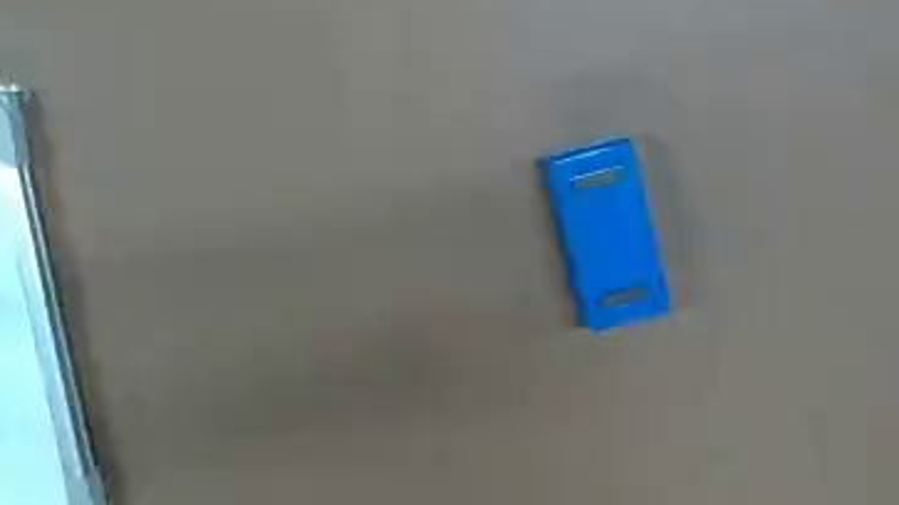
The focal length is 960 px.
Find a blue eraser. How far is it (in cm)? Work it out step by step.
Position in the image: (595, 181)
Edges: (586, 148), (629, 323)
Span in pixels = √((629 - 586)² + (323 - 148)²) = 180 px
True span ≈ 10.8 cm
Distance from the camera = focal length × true span / span in pixels = 960 × 10.8 / 180 = 57.6 cm
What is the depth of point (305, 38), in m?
0.58
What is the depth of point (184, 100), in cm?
59.0
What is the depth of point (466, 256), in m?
0.60
